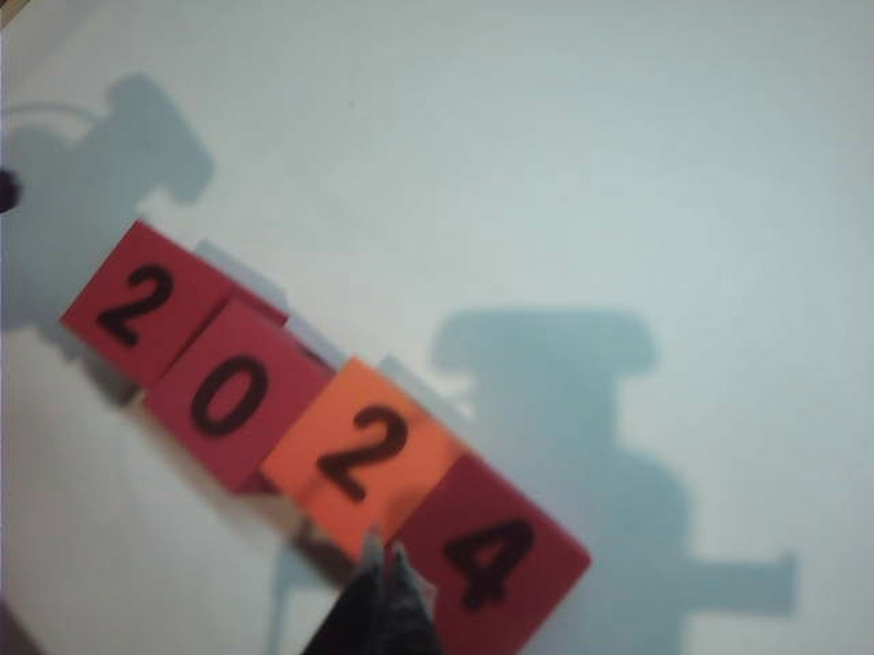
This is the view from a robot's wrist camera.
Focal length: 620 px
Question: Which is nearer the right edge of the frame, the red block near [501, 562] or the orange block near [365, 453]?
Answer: The red block.

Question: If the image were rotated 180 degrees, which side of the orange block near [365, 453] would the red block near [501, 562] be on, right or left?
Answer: Left.

